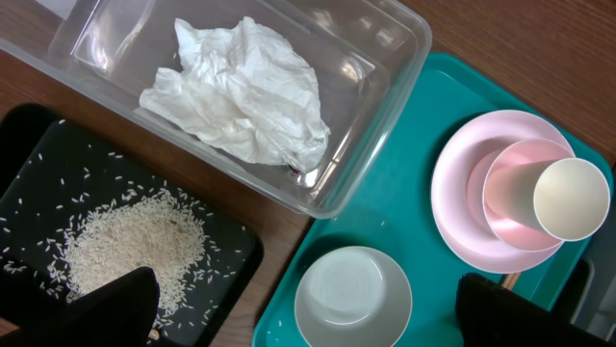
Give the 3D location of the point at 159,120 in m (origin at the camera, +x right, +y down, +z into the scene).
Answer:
(-0.139, -0.051, 0.290)

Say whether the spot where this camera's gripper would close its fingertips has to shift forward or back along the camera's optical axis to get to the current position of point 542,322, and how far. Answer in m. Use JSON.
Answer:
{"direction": "back", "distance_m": 0.031}

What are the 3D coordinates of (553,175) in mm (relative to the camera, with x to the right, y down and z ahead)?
(226, 1, 285)

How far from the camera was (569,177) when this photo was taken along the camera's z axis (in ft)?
0.941

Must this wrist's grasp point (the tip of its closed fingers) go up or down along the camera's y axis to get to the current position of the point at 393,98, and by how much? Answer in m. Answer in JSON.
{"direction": "up", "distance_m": 0.098}

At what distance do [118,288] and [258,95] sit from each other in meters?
0.235

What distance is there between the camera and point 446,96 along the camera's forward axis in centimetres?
36.7

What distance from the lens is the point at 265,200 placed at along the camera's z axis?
0.350 metres

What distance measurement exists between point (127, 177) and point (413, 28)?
315 millimetres

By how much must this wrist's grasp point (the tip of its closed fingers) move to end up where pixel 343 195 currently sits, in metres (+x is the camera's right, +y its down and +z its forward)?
(0.029, -0.017, 0.166)

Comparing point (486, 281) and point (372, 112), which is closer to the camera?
point (486, 281)

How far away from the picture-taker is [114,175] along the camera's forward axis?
1.077 ft

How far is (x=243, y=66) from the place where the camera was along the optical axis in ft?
0.947

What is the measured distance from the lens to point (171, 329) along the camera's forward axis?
1.108ft

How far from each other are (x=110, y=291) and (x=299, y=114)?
236 millimetres

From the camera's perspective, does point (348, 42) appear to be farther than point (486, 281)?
Yes

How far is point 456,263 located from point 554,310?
0.139 meters

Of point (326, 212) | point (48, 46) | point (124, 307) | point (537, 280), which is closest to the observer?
point (124, 307)

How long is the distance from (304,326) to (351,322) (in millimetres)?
61

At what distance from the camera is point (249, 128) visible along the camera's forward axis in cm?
28.7

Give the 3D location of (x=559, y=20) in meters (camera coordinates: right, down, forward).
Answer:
(0.309, -0.190, 0.382)

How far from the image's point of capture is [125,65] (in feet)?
1.069

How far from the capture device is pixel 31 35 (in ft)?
0.967

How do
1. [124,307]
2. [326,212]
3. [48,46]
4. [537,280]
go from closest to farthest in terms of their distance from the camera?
[124,307] < [326,212] < [48,46] < [537,280]

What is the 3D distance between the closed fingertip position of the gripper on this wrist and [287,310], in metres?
0.287

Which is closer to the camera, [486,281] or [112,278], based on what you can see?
[486,281]

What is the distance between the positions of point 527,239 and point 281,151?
0.916 ft
